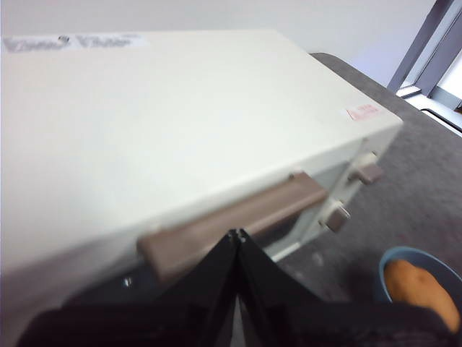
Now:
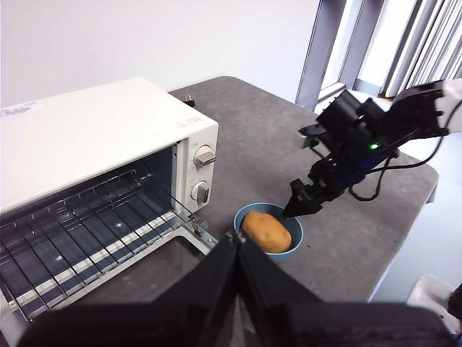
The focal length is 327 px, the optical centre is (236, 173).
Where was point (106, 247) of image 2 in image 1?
hidden
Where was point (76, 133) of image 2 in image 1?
[201, 98]
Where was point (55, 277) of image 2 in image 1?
hidden
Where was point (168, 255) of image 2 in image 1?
hidden
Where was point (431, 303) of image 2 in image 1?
out of view
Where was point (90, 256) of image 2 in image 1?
hidden
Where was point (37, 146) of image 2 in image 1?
[143, 109]
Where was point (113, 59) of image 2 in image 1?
[214, 7]
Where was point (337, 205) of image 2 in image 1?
out of view
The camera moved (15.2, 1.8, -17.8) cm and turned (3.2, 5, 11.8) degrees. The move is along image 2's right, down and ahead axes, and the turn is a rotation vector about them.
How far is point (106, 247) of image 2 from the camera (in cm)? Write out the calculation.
Match in image 1: hidden, so can't triangulate
Depth: about 49.7 cm
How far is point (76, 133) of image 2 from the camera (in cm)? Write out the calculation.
Match in image 1: (201, 98)
Lens distortion: small
Corrected for the turn = (201, 98) rotated by (-3.2, -5, -11.8) degrees = (160, 128)
Parallax in x = 160 - 76 = 84 px
Pixels from centre = 160 - 236 = -76 px
Depth = (focal length * move right - pixels from centre * move ahead) / parallax = (327 * 15.2 - (-76) * (-17.8)) / 84 = (4970.4 - 1352.8) / 84 = 3617.6 / 84 = 43.1 cm
